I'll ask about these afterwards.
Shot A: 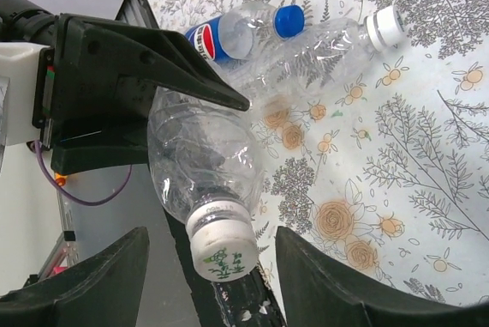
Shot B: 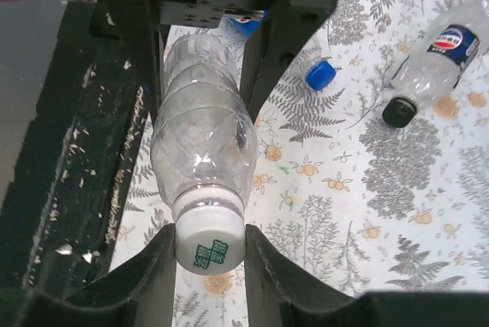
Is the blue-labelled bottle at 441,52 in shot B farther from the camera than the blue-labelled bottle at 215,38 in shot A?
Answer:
No.
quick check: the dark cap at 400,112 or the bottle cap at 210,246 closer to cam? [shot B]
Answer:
bottle cap
